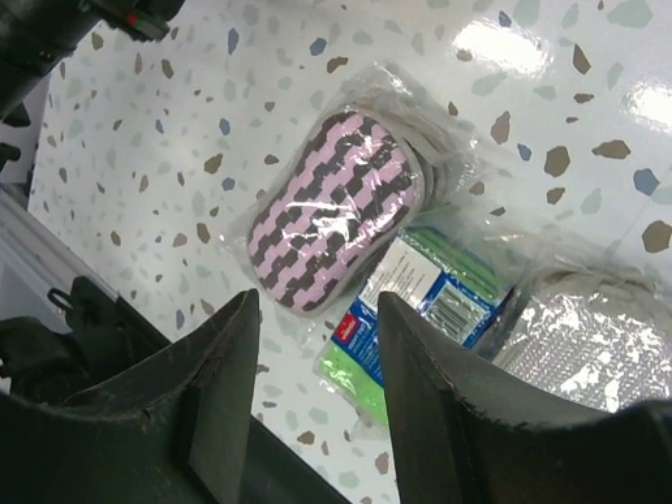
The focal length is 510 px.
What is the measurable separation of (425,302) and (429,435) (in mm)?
237

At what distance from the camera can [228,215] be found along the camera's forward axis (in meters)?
0.467

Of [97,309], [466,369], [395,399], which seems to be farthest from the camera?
[97,309]

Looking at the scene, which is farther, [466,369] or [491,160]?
[491,160]

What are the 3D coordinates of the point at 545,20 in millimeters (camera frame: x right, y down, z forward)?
(128, -142, 312)

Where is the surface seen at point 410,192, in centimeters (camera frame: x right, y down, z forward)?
(4.6, -3.7, 32.0)

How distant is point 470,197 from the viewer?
351 mm

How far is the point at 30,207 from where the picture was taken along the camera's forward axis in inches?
25.23

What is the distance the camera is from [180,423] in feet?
0.224

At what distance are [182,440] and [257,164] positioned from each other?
1.275 feet

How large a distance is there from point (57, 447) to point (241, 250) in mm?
424

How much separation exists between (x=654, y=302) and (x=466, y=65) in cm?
18.4

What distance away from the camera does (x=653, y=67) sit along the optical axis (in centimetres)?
28.8

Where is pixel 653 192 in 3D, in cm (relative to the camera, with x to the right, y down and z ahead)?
(18.3, -3.5, 29.8)

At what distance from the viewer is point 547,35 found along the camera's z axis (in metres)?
0.313

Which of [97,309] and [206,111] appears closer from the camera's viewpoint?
[206,111]

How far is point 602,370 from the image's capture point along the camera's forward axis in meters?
0.271

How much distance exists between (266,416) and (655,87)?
1.296 feet

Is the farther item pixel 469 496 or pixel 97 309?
pixel 97 309

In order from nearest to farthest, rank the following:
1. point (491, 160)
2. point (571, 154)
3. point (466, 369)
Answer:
point (466, 369)
point (571, 154)
point (491, 160)

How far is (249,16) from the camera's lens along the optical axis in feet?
1.390

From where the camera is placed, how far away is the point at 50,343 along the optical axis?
464 mm

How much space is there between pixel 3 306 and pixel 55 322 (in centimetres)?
12.7
